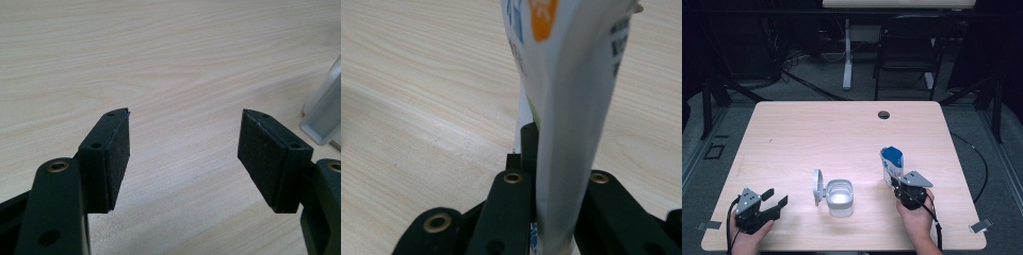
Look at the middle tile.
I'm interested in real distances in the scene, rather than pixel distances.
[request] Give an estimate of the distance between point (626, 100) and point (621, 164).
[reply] around 7.0 centimetres
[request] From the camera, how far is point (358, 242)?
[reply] around 12.6 centimetres
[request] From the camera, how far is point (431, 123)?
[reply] around 17.9 centimetres
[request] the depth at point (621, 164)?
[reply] around 15.9 centimetres
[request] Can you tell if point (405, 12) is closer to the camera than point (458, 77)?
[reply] no
